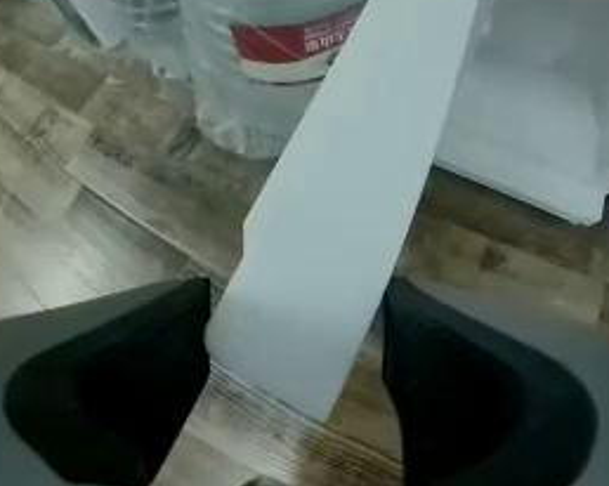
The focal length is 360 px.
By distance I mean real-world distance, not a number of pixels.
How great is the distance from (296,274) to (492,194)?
479mm

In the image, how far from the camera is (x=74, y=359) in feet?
0.196

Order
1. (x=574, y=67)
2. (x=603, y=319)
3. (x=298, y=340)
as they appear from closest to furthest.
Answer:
(x=298, y=340)
(x=574, y=67)
(x=603, y=319)

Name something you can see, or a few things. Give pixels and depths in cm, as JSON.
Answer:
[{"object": "white cabinet door", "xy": [367, 135], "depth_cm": 10.5}]

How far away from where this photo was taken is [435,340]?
0.262 ft

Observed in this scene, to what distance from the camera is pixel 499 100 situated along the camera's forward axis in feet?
1.486

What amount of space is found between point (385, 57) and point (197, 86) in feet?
1.509

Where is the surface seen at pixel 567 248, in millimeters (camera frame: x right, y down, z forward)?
(378, 33, 469)

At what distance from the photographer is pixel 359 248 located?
0.104 m

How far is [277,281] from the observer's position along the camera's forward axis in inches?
4.11

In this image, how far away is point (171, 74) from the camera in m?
0.583

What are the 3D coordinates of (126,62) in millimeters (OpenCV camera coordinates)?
(-370, -342, 610)

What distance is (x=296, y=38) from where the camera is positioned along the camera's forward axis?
317 mm

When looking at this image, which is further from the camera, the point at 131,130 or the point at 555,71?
the point at 131,130

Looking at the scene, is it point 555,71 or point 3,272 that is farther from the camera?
point 3,272

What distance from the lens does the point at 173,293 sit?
9.2 cm

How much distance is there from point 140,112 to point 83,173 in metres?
0.149

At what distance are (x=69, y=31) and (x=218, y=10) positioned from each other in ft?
2.150
